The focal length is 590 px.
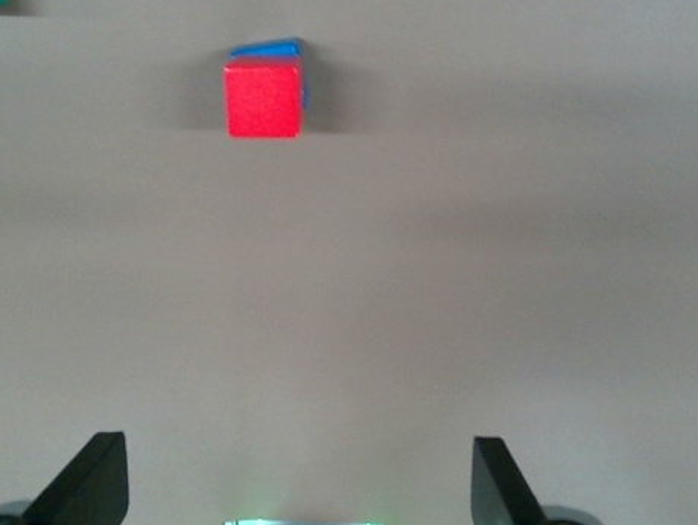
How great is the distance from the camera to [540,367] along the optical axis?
61.5cm

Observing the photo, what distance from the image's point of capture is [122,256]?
1.791ft

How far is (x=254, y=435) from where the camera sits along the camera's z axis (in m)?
0.647

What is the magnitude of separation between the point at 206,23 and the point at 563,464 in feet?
1.944

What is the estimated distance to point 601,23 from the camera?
463 millimetres

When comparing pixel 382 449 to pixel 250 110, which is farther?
pixel 382 449

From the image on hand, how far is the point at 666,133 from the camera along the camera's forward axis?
19.85 inches

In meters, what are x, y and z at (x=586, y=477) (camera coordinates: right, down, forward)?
(0.273, 0.247, 0.686)

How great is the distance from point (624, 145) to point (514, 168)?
96mm

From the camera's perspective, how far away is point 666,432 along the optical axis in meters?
0.659

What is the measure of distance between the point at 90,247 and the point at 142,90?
15.8 cm

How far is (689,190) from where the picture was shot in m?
0.529

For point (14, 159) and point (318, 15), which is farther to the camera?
point (14, 159)

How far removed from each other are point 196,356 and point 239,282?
3.88 inches

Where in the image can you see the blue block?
(269, 49)

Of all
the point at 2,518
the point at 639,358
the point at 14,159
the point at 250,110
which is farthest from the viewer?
the point at 639,358

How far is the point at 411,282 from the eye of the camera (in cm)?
56.5

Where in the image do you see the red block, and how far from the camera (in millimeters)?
[266, 99], 395 millimeters

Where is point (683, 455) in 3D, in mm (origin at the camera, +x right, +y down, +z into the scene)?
(380, 219, 676)
